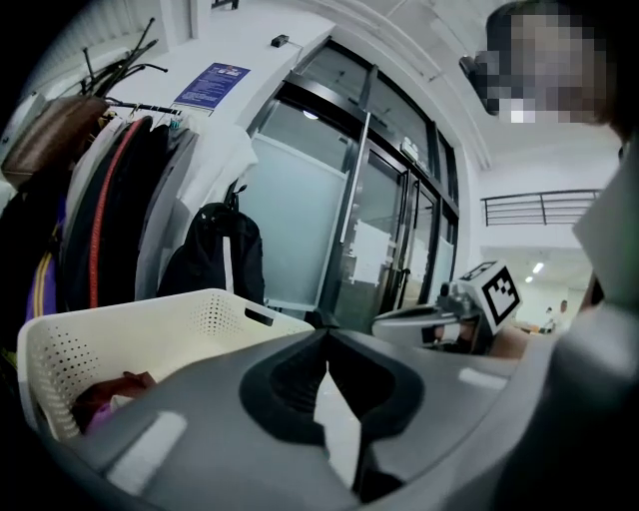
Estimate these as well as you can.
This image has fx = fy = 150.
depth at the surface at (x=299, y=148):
1145 millimetres
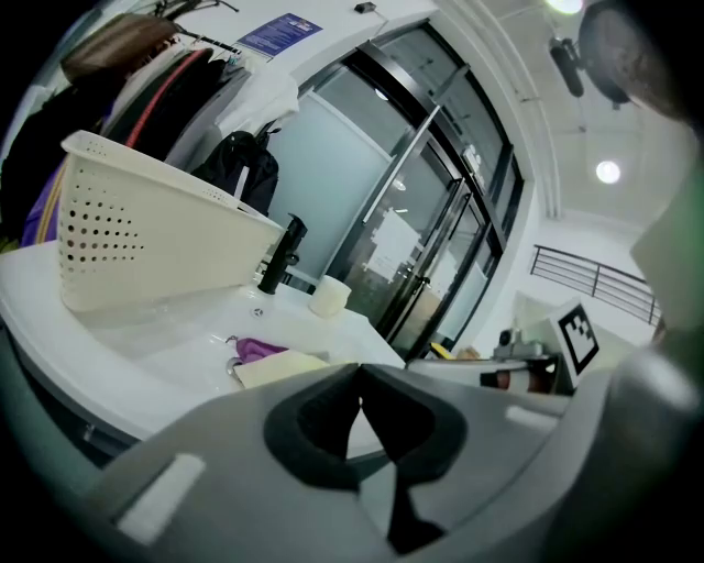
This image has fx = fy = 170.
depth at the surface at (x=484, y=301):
2439 millimetres
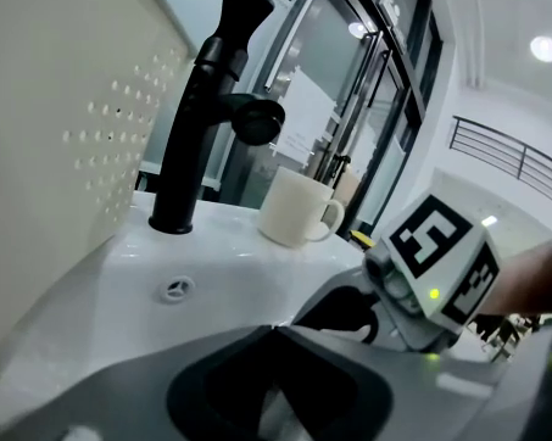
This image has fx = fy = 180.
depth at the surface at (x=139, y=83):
68 millimetres
